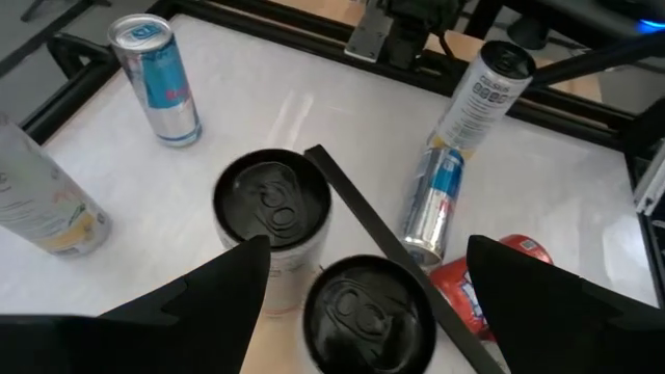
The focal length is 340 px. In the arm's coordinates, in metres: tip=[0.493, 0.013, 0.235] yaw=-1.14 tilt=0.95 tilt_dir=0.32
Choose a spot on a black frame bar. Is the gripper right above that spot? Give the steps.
Black frame bar: pixel (374, 223)
Going straight down, the gripper lands at: (347, 285)
Offset right in the picture ≈ 0.020 m
Offset up in the picture ≈ 0.040 m
Picture right, in the arm's axes = (cos(yaw), sin(yaw)) = (cos(-1.14), sin(-1.14)) = (0.418, -0.909)
Picture up, in the arm's axes = (-sin(yaw), cos(yaw)) = (0.909, 0.418)
Move = offset right · picture right + offset up · picture up = 0.020 · (0.418, -0.909) + 0.040 · (0.909, 0.418) = (0.045, -0.001) m
Target = tip + move = (0.493, 0.013) + (0.045, -0.001) = (0.538, 0.012) m
Distance to move = √(0.045² + (-0.001)²) = 0.045 m
Lined up (within 0.02 m)? 0.045 ≥ 0.02, so no
